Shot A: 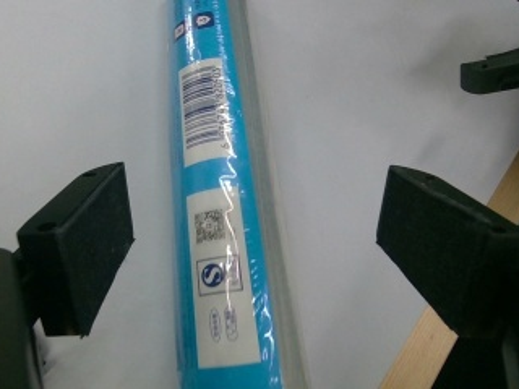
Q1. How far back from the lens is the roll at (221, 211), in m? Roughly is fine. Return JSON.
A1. {"estimate_m": 0.16}

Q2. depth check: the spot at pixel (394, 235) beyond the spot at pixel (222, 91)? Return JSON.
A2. {"estimate": false}

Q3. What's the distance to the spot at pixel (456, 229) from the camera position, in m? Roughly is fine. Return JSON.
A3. {"estimate_m": 0.08}

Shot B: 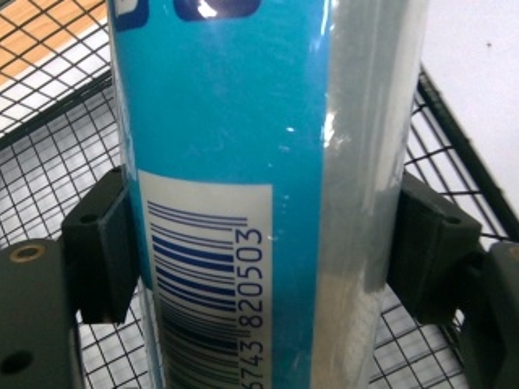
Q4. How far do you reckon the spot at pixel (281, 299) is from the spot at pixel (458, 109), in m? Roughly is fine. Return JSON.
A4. {"estimate_m": 0.16}

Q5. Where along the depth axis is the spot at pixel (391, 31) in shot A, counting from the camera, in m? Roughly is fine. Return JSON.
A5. {"estimate_m": 0.30}

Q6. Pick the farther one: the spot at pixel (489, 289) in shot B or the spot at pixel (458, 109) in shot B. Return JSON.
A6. {"estimate": "spot at pixel (458, 109) in shot B"}

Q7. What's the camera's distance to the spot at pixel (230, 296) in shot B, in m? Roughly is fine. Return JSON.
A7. {"estimate_m": 0.07}

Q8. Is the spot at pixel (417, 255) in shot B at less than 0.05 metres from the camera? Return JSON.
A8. {"estimate": false}

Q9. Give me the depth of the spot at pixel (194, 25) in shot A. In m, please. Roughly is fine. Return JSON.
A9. {"estimate_m": 0.20}

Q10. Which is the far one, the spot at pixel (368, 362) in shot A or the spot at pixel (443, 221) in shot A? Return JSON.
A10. {"estimate": "spot at pixel (368, 362) in shot A"}

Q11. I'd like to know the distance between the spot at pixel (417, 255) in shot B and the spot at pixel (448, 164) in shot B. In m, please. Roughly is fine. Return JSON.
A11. {"estimate_m": 0.12}

